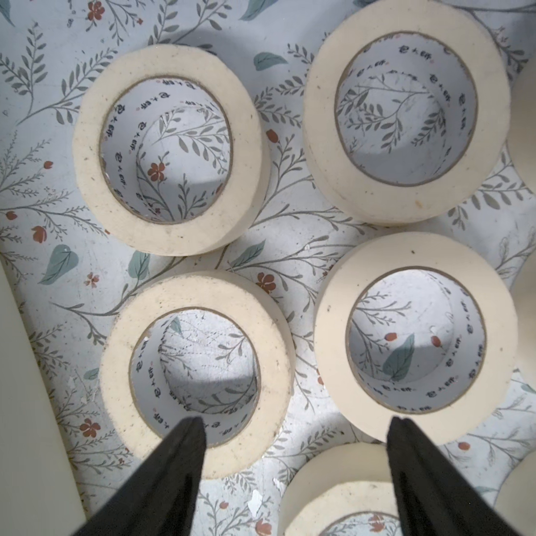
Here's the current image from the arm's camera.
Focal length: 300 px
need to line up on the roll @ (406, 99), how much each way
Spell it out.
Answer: right by seven centimetres, up by nine centimetres
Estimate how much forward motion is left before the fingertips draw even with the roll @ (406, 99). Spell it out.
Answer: seventeen centimetres
